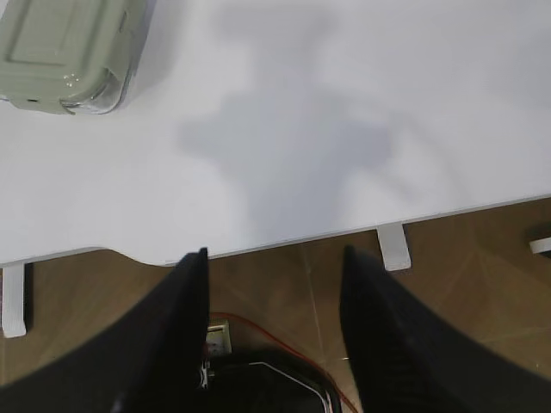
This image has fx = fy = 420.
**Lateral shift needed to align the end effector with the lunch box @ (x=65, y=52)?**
left 14.8cm

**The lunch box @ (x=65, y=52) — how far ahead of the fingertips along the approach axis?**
22.9cm

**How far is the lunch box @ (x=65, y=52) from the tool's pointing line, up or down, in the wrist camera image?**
up 3.6cm

